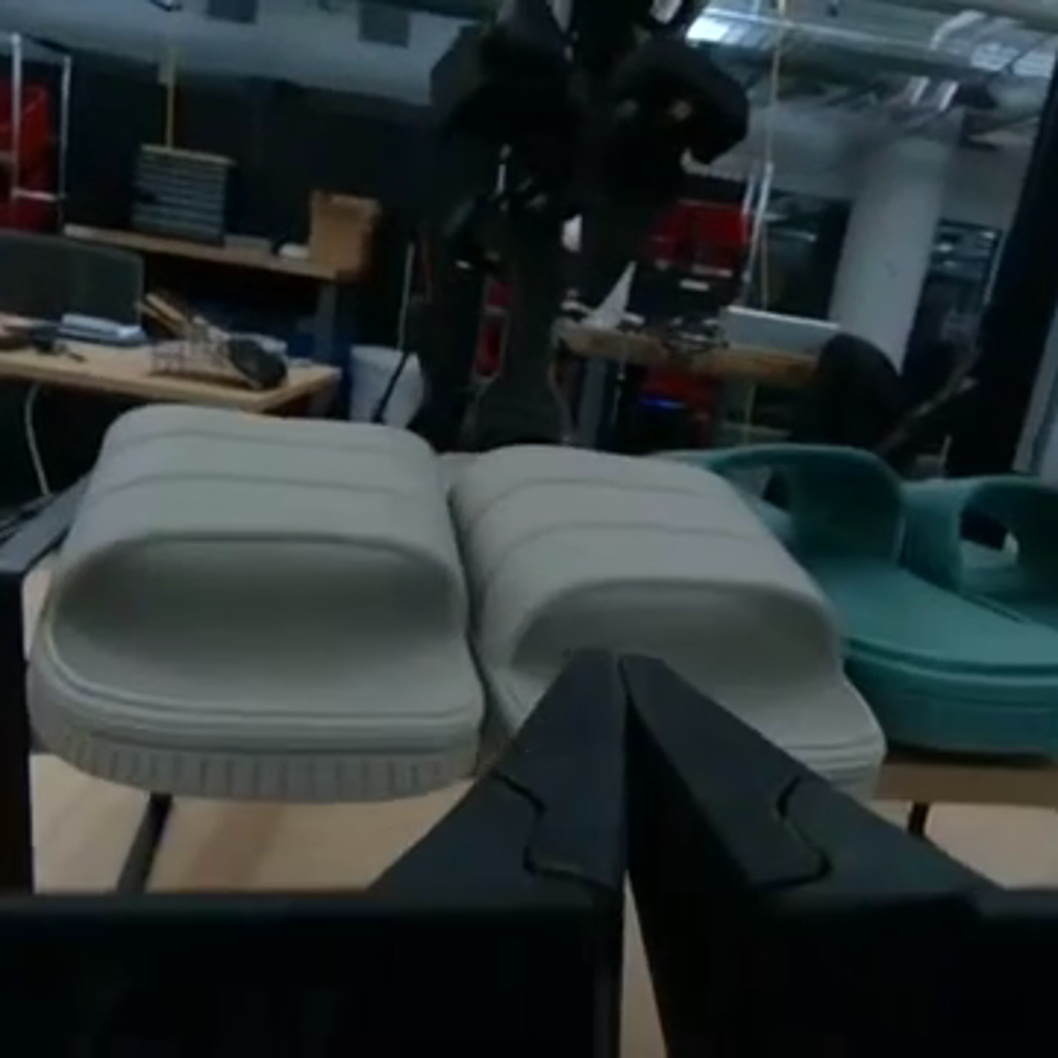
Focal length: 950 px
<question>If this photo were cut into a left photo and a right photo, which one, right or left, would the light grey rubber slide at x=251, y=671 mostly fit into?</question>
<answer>left</answer>
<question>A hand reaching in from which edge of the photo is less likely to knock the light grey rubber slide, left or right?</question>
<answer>right</answer>
